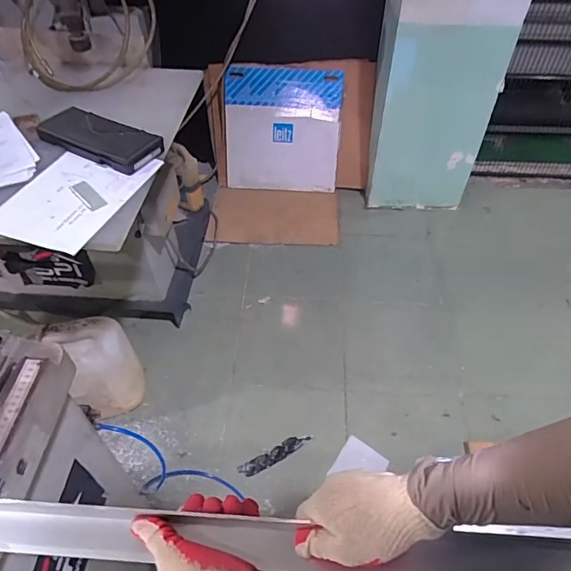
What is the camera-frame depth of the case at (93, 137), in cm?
98.0
